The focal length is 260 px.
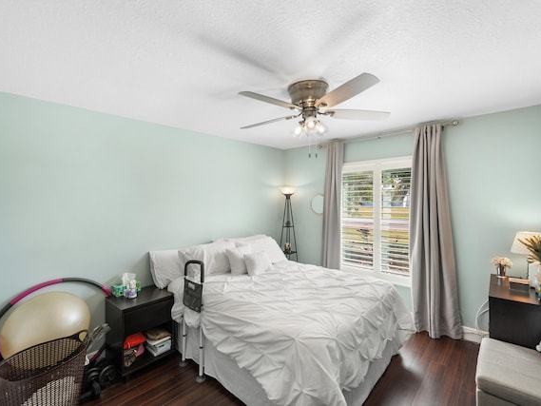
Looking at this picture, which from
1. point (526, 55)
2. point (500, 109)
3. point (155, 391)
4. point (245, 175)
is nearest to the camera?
point (526, 55)

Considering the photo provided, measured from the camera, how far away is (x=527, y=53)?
169 cm

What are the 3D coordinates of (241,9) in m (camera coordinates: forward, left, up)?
(1.30, 0.15, 0.98)

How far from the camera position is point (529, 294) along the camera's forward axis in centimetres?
227

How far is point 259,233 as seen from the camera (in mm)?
4354

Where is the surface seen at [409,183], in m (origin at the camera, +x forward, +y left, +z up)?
(3.42, -1.83, 0.25)

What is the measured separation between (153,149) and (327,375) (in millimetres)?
2845

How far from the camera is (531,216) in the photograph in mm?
2648

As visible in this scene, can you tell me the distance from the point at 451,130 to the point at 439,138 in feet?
0.56

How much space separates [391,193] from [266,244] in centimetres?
188

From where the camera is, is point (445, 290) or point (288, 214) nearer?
point (445, 290)

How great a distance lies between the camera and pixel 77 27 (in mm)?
1423

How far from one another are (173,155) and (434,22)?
283cm

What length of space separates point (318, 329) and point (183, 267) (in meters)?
1.78

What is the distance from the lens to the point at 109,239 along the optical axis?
2.70 m

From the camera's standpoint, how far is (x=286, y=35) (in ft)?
4.94

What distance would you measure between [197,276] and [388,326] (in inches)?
77.5

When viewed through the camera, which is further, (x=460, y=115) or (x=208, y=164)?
(x=208, y=164)

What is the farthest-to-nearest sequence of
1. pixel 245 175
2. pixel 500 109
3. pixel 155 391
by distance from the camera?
pixel 245 175 > pixel 500 109 > pixel 155 391

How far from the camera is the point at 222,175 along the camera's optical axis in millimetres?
3804

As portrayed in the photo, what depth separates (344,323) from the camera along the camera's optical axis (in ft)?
6.16

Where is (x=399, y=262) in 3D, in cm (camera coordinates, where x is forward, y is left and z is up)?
(350, -175, -81)
